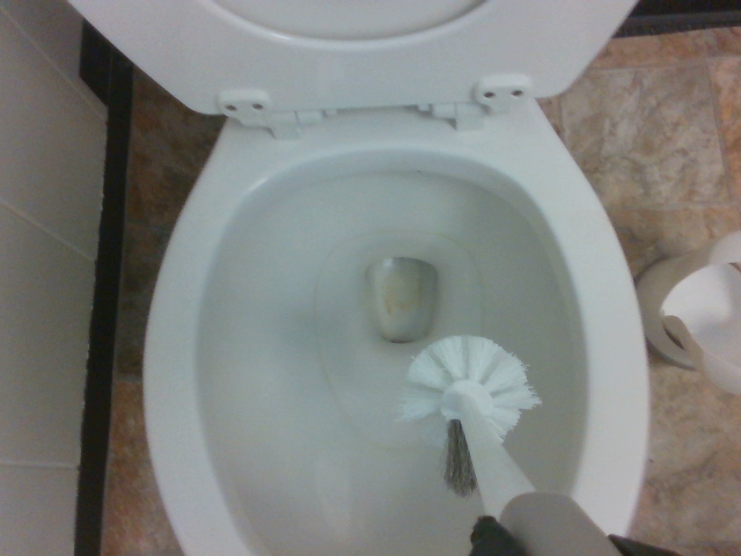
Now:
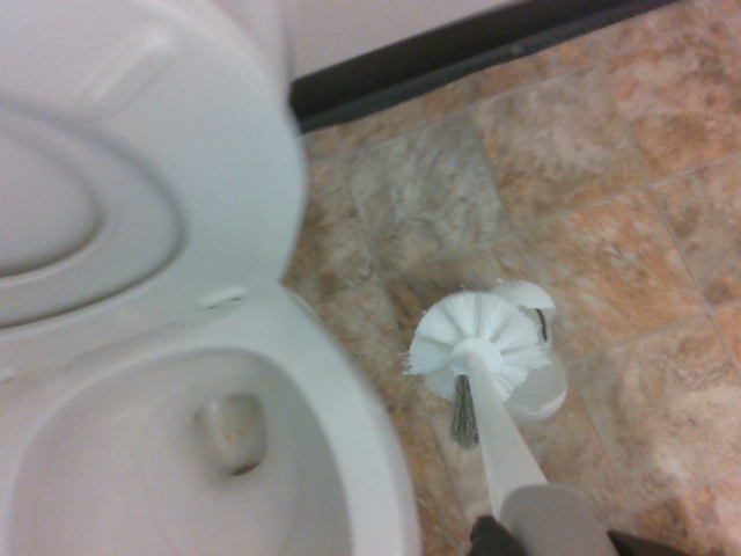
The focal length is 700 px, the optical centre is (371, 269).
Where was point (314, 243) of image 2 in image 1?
hidden
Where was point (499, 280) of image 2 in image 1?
[704, 248]
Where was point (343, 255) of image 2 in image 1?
hidden
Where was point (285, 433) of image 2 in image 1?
[455, 313]
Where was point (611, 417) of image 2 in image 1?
out of view
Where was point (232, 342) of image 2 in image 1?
[478, 156]
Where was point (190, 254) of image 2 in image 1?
[507, 5]
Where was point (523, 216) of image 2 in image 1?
out of view
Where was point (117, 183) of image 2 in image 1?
out of view
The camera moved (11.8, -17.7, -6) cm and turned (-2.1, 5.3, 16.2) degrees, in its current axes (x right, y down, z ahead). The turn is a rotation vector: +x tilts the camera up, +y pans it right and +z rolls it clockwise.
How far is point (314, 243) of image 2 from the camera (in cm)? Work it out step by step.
In image 1: hidden, so can't triangulate
Depth by eye ≈ 97.0 cm
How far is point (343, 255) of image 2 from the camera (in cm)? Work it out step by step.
In image 1: hidden, so can't triangulate
Depth by eye ≈ 96.4 cm
